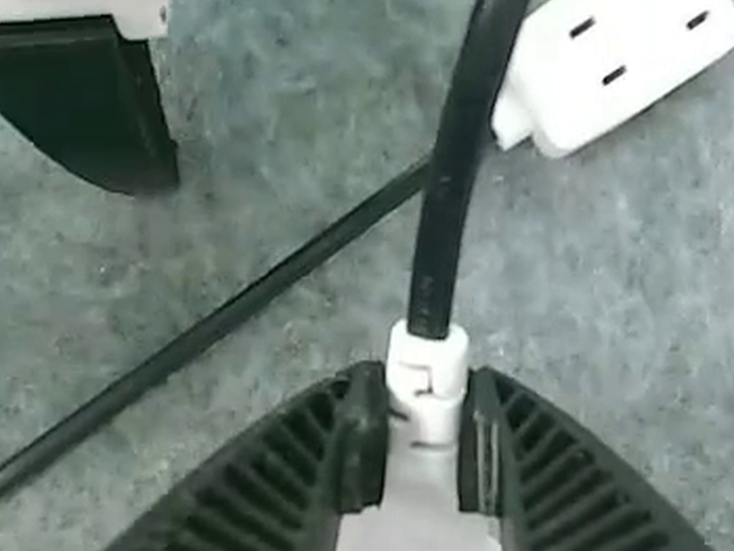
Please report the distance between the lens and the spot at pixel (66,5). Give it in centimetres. 13.7cm
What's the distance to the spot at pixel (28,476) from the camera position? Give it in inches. 8.3in
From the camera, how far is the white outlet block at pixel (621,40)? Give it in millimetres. 198mm
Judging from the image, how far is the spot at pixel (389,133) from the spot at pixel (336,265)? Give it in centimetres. 3.2cm
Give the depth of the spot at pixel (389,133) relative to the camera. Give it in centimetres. 21.5cm
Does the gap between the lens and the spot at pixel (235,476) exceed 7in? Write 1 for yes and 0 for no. 0
